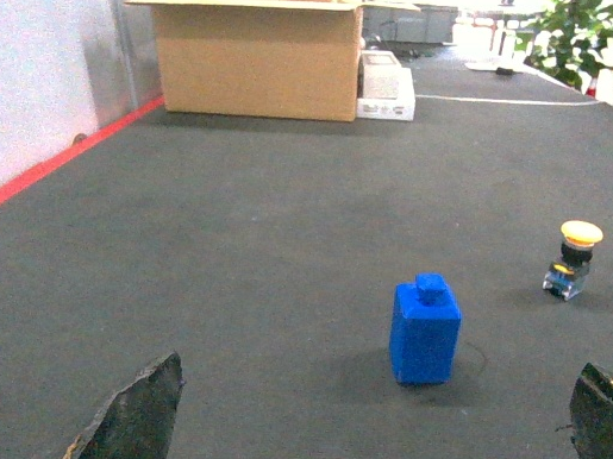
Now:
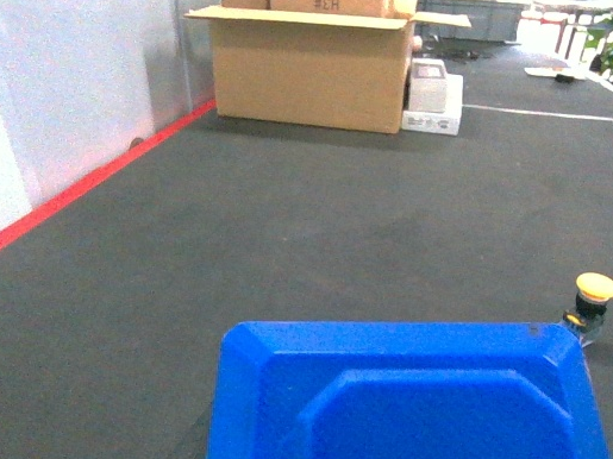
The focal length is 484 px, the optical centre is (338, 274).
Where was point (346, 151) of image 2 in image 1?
[305, 138]
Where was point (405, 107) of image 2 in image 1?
[359, 95]
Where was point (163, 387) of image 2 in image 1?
[139, 368]
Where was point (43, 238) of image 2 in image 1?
out of view
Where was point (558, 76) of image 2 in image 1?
[499, 69]
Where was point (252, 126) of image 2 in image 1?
[204, 120]
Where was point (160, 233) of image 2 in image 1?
[116, 221]
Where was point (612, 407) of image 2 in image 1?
[611, 348]
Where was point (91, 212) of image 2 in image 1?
[36, 205]
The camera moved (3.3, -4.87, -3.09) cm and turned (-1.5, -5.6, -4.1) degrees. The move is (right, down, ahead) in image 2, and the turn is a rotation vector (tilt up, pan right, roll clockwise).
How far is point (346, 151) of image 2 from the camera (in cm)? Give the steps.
Match in image 1: (305, 138)
Lens distortion: small
Corrected for the turn = (305, 138) rotated by (1.5, 5.6, 4.1) degrees = (363, 124)
Shift in y = 124 - 151 = -27 px
Pixels from centre = 124 - 274 = -150 px
Depth = (focal length * move down - pixels from centre * move ahead) / shift = (484 * (-4.87) - (-150) * (-3.09)) / (-27) = (-2357.08 - 463.5) / (-27) = -2820.58 / (-27) = 104.5 cm
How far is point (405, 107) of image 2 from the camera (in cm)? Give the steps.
Match in image 1: (359, 95)
Lens distortion: small
Corrected for the turn = (359, 95) rotated by (1.5, 5.6, 4.1) degrees = (421, 82)
Shift in y = 82 - 107 = -25 px
Pixels from centre = 82 - 274 = -192 px
Depth = (focal length * move down - pixels from centre * move ahead) / shift = (484 * (-4.87) - (-192) * (-3.09)) / (-25) = (-2357.08 - 593.28) / (-25) = -2950.36 / (-25) = 118.0 cm
